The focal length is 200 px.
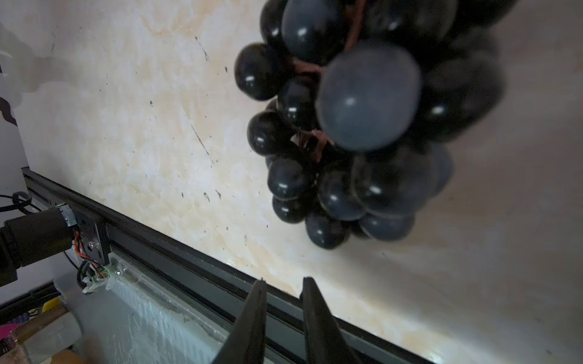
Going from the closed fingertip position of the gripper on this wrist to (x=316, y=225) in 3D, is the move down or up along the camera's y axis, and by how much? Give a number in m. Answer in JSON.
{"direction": "up", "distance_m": 0.033}

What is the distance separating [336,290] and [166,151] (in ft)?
0.55

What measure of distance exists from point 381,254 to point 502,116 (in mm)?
71

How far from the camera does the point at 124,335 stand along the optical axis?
327 millimetres

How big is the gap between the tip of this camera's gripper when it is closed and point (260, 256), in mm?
55

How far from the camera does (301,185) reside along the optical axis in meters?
0.07

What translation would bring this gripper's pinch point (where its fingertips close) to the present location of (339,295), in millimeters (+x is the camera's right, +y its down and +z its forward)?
(32, 16, 25)

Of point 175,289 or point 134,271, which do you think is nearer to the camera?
point 175,289

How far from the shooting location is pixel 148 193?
0.680 ft

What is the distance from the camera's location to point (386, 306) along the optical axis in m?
0.11

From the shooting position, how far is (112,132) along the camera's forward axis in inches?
8.61

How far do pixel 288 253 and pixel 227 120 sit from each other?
9.1cm

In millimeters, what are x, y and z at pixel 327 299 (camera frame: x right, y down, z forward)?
(27, 72, 126)

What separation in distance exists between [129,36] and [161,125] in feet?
0.24

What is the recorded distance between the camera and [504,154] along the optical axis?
7.4cm

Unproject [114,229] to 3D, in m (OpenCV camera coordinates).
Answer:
(-0.219, 0.066, 0.264)

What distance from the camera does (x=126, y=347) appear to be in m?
0.33

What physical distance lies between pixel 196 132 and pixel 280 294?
125 mm

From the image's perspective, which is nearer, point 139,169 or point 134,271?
point 139,169

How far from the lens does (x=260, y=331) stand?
0.07 m

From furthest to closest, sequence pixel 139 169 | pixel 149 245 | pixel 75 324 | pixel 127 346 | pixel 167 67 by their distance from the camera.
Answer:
pixel 75 324, pixel 127 346, pixel 149 245, pixel 139 169, pixel 167 67

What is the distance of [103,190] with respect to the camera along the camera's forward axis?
0.26 meters

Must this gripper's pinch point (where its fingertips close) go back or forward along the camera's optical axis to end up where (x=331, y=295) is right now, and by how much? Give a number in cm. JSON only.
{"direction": "forward", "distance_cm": 2.8}

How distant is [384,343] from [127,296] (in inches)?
12.86

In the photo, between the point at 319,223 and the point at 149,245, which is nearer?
the point at 319,223

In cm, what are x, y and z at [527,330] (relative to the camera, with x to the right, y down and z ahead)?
(9.6, 5.8, 8.1)

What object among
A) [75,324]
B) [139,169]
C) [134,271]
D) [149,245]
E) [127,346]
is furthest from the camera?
[75,324]
